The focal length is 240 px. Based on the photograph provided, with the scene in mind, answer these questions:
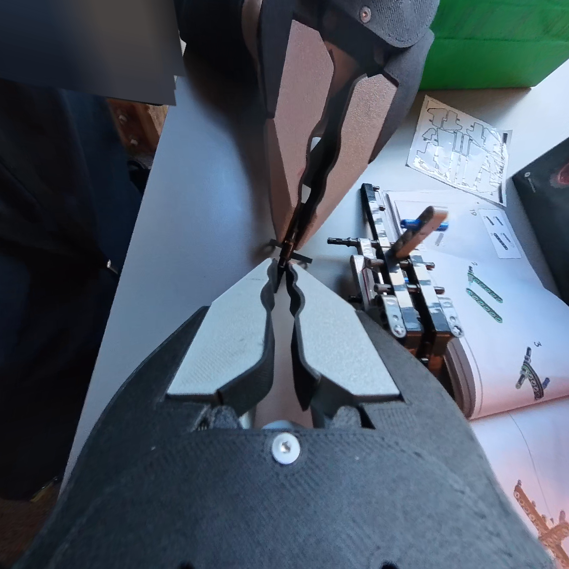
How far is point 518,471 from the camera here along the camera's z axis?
16.1 cm

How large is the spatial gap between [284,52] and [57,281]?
21.6 centimetres

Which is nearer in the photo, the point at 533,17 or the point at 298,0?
the point at 298,0

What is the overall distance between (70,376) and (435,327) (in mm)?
296

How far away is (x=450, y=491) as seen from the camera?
4.4 centimetres

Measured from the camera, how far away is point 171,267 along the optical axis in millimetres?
169

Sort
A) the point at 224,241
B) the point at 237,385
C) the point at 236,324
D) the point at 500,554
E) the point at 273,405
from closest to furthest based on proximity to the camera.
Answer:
the point at 500,554 → the point at 237,385 → the point at 236,324 → the point at 273,405 → the point at 224,241

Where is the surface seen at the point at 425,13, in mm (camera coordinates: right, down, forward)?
(71, -136, 120)

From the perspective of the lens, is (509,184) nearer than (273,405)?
No

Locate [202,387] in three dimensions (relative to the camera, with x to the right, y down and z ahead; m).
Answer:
(-0.023, 0.028, 0.066)

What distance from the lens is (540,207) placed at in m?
0.236

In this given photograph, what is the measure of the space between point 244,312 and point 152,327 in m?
0.096

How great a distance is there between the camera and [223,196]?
0.194m

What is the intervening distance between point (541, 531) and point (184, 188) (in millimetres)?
342

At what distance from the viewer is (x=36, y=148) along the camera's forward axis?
5.85 inches

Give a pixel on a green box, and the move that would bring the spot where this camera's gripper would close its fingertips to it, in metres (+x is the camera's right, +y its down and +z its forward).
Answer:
[498, 43], offset (0.218, -0.231, 0.089)

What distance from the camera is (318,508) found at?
42 millimetres

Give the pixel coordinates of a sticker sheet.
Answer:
(458, 154)

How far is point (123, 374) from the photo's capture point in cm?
14.5
